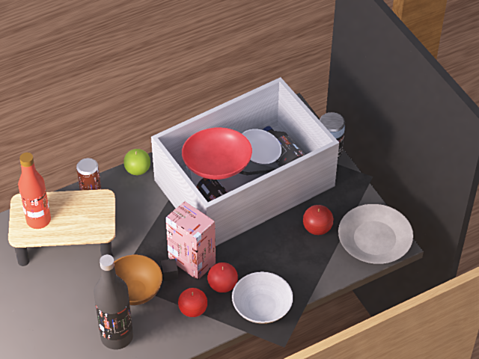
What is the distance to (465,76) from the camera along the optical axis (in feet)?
14.705

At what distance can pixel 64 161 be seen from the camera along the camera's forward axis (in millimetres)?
4224

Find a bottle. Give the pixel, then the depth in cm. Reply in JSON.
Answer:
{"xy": [33, 194], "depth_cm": 290.6}

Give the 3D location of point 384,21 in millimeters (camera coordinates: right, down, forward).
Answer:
(349, -381, 3028)

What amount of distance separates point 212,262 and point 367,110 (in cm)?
61.8

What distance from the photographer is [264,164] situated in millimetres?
3247

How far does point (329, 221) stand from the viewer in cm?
307.0

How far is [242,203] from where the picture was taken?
3021 mm

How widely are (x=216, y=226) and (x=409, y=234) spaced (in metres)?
0.475

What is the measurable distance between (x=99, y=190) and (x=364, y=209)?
25.95 inches

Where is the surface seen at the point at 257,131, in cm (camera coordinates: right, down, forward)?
(4.5, -12.3, 321.1)

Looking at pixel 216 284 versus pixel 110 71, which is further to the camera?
pixel 110 71

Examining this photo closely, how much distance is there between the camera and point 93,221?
3.025 meters

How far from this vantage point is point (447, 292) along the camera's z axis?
2762mm

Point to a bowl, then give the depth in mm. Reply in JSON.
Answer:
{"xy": [262, 297], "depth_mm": 2988}

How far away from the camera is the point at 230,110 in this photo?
3173 millimetres

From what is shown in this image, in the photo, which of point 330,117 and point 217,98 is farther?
point 217,98

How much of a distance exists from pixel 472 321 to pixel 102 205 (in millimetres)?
925

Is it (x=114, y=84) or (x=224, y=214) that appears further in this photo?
(x=114, y=84)
